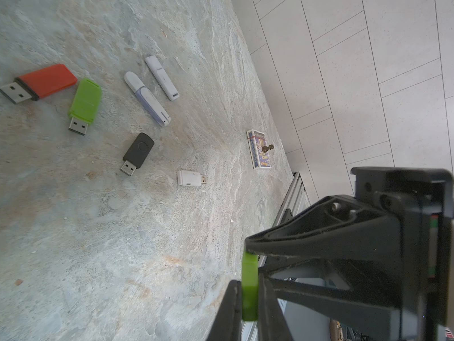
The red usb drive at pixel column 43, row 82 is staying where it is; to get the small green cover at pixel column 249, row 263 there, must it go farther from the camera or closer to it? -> farther
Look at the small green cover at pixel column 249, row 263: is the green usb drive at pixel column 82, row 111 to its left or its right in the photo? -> left
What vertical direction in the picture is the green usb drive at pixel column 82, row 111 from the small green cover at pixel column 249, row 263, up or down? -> up
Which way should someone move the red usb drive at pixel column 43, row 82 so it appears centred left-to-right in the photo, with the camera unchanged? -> right
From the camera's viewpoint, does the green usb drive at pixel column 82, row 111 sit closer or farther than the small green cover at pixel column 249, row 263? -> farther
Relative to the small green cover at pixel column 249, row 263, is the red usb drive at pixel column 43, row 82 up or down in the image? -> up
